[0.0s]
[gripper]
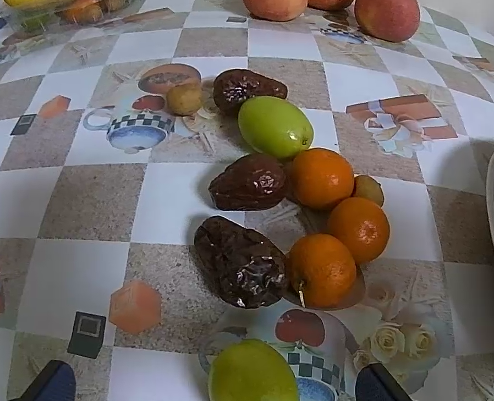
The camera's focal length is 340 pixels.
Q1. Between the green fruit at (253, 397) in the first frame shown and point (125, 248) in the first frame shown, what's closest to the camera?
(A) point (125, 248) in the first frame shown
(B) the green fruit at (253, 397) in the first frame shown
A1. (B) the green fruit at (253, 397) in the first frame shown

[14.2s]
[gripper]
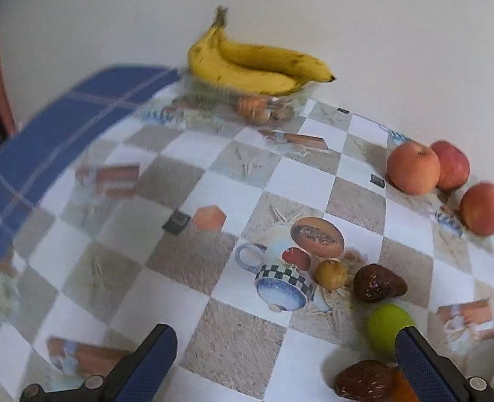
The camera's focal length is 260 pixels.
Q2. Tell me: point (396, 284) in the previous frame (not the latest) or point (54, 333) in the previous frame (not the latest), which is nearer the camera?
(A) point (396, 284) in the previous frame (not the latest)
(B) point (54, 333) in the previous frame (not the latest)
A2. (B) point (54, 333) in the previous frame (not the latest)

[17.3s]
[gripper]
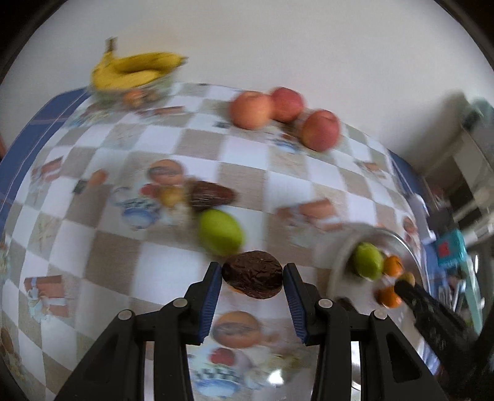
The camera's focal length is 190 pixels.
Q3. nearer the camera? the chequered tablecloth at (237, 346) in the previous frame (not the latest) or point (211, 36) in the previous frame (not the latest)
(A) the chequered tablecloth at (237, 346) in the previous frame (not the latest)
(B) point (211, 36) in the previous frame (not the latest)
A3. (A) the chequered tablecloth at (237, 346) in the previous frame (not the latest)

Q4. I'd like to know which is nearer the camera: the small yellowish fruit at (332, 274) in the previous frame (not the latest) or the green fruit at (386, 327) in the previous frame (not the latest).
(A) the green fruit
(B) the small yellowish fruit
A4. (A) the green fruit

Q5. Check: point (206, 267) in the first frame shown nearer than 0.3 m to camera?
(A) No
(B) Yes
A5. (B) Yes

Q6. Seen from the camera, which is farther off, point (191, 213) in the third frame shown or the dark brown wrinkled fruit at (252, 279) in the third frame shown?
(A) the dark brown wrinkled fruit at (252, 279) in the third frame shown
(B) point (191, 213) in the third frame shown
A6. (B) point (191, 213) in the third frame shown

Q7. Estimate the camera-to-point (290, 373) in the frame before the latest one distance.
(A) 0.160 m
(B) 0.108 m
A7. (A) 0.160 m

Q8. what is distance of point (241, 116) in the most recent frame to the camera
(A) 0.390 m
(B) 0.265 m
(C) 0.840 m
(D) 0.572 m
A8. (B) 0.265 m

